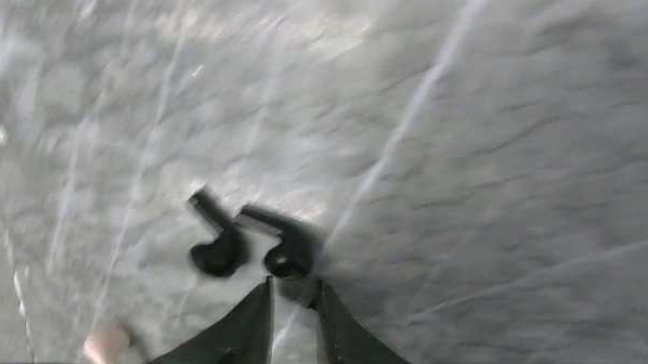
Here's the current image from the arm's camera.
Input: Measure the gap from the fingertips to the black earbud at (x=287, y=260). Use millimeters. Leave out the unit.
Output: 14
